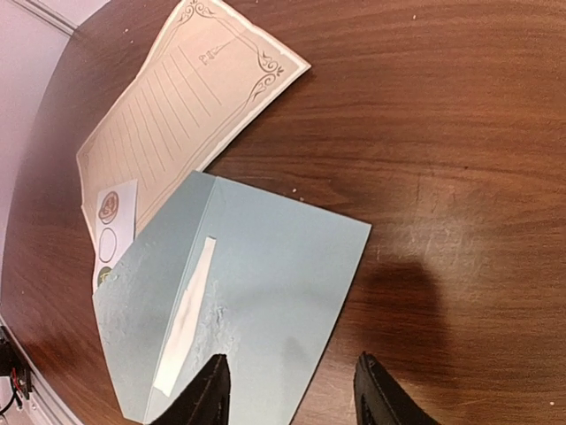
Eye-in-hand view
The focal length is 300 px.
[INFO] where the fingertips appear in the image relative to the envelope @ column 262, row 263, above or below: Below.
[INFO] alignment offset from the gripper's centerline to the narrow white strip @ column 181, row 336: 7.5 centimeters to the left and 6.9 centimeters down.
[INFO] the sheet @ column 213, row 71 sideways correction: 6.3 centimeters to the left.
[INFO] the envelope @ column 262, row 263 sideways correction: 1.7 centimeters to the left.
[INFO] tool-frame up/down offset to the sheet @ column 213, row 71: 10.2 centimeters up.
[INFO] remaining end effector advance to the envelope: 8.5 centimeters.
